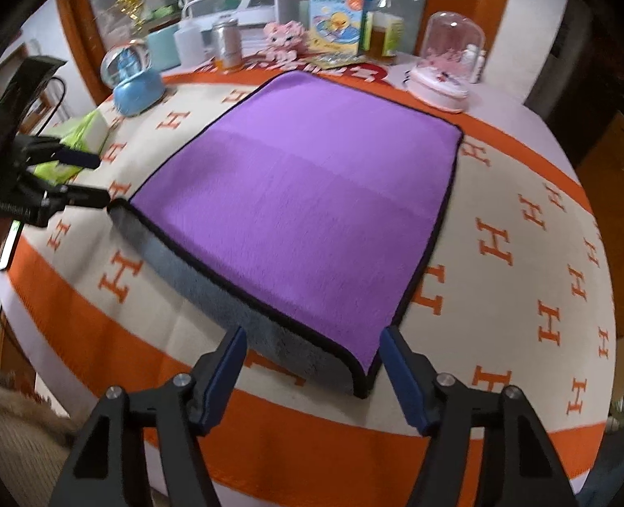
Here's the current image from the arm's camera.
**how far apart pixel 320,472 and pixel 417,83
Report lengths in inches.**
It's about 19.2 inches.

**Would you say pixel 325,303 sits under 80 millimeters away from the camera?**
No

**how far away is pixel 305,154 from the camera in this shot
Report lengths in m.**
It's roughly 0.244 meters from the lens.

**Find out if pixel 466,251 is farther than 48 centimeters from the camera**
No

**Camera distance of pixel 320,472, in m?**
Depth: 0.125 meters.

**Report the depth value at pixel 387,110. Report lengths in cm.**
It's roughly 28.8 centimeters from the lens.

